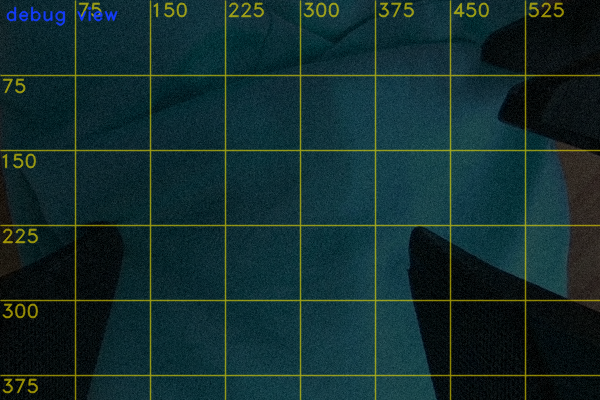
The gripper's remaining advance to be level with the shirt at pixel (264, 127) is 0.03m.
